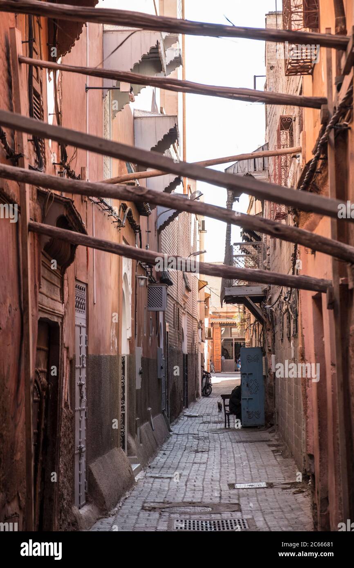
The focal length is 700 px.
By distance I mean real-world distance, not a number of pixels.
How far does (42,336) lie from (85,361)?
2.10m

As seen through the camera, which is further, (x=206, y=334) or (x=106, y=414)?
(x=206, y=334)

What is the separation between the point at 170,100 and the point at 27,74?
851 inches

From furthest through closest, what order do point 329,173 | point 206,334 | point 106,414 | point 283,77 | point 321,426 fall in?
1. point 206,334
2. point 283,77
3. point 106,414
4. point 321,426
5. point 329,173

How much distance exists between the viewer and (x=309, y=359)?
8.70m

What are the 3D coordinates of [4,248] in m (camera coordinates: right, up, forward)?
(-1.30, 0.27, 5.23)

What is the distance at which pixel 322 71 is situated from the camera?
285 inches

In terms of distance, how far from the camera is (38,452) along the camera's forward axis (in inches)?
269

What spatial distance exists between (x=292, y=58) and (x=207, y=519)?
5.80m

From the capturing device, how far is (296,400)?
12.7 meters

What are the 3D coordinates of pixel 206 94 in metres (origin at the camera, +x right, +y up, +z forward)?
(0.23, 1.52, 5.59)

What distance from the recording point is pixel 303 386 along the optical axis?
9.38 metres

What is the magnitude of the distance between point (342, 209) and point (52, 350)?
4369 mm

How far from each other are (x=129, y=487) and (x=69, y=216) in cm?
577

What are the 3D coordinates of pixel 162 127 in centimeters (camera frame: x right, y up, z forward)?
(-32, 332, 1480)

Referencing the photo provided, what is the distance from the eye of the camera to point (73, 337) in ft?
27.3

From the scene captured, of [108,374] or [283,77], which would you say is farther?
[283,77]

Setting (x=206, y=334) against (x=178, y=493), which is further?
(x=206, y=334)

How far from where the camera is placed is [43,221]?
659 centimetres

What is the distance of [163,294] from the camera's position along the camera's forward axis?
17.2 meters

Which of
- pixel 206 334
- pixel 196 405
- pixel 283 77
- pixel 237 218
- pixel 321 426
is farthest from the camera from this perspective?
pixel 206 334

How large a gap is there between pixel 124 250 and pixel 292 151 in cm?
382

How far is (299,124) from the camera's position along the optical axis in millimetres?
11641
